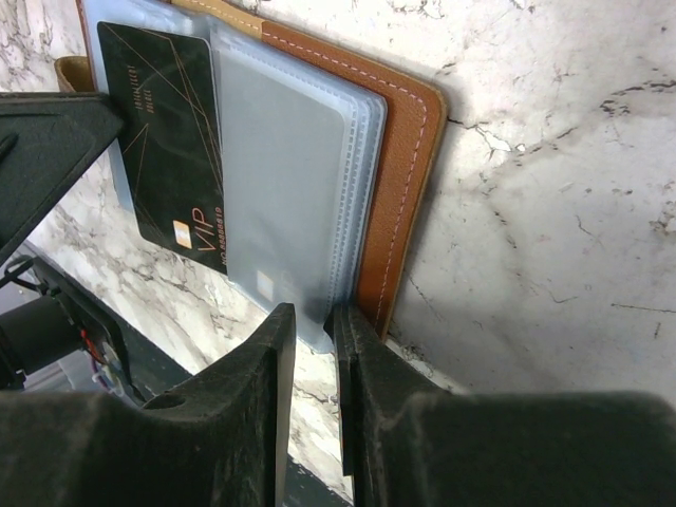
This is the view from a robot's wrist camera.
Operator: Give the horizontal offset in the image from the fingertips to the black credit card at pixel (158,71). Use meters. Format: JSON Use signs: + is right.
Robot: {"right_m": -0.050}
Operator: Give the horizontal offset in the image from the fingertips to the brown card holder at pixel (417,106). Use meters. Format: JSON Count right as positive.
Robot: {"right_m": 0.025}
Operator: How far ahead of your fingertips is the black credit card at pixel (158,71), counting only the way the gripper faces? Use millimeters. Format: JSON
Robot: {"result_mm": 57}
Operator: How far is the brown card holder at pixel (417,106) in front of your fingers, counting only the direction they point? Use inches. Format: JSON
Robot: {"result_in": 0.3}
